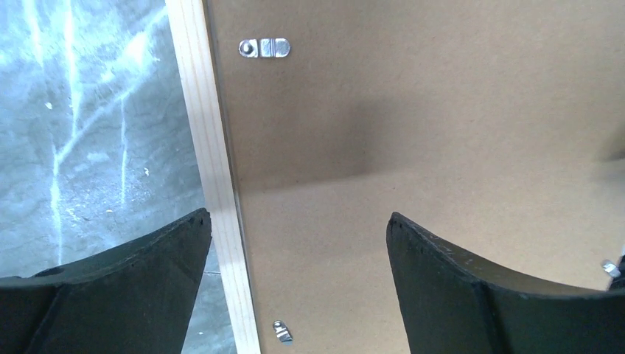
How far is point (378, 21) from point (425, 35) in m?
0.028

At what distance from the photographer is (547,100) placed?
0.662 ft

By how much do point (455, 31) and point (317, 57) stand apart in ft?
0.258

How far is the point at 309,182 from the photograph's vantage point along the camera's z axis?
0.189m

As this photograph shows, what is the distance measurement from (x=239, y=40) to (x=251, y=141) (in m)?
0.051

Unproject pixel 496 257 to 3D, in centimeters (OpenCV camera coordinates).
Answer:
(14.2, 6.0, 24.2)

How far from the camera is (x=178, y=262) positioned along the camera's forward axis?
0.112 m

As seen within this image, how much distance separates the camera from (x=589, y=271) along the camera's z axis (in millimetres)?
276

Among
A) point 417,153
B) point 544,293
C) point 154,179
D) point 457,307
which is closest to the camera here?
point 544,293

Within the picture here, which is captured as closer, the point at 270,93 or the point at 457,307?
the point at 457,307

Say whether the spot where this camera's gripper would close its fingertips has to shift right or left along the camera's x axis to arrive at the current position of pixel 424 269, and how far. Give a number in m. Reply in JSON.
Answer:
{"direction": "right", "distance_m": 0.042}

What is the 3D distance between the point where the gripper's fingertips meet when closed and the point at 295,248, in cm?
6.0

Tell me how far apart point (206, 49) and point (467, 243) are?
21.2 centimetres

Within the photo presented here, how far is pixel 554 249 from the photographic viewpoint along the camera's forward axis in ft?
0.833

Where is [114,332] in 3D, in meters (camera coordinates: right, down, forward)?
(-0.048, 0.037, 0.076)

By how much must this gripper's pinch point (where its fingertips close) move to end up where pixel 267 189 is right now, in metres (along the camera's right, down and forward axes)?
(-0.019, -0.012, 0.035)

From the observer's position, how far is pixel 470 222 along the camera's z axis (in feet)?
0.734

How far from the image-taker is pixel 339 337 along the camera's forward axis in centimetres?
23.9

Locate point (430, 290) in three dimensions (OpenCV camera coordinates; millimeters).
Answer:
(36, 33, 95)

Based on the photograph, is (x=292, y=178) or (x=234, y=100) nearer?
(x=234, y=100)

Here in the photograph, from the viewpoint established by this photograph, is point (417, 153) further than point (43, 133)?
Yes

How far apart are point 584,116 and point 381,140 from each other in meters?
0.146

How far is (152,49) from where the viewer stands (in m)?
0.148

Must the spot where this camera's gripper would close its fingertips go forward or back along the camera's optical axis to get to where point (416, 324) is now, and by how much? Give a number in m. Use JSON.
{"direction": "back", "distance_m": 0.041}

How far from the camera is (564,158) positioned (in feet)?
0.725

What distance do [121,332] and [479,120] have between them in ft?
0.675

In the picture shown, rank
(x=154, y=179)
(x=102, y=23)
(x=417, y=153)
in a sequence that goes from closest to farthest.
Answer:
(x=102, y=23), (x=154, y=179), (x=417, y=153)
